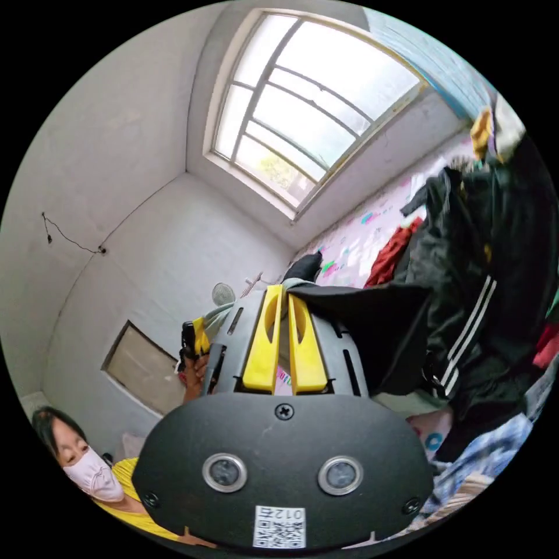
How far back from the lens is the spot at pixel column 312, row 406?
About 4.4 cm.
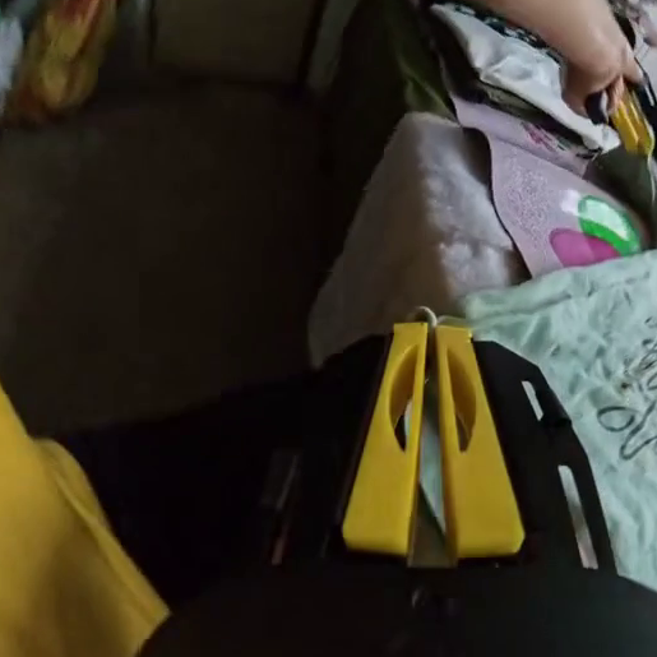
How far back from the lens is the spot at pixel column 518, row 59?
About 49.9 cm.
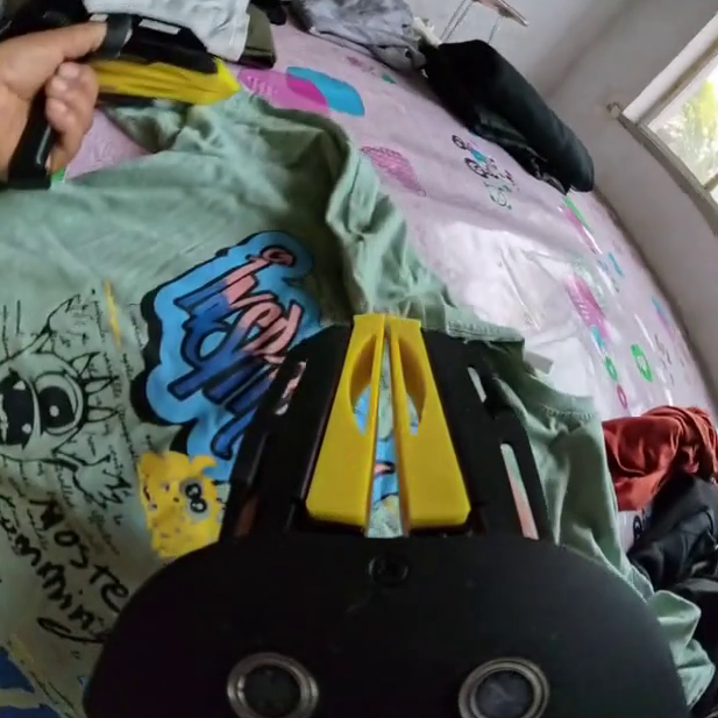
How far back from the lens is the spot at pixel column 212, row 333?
About 21.1 cm.
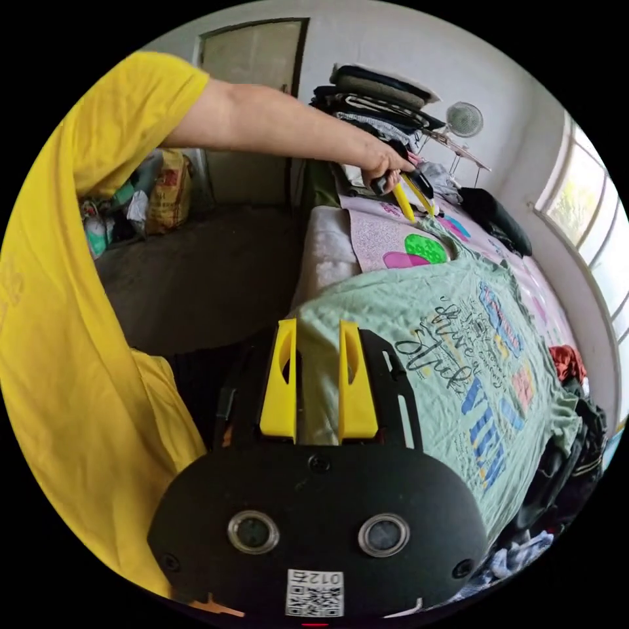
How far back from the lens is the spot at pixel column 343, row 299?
About 30.6 cm.
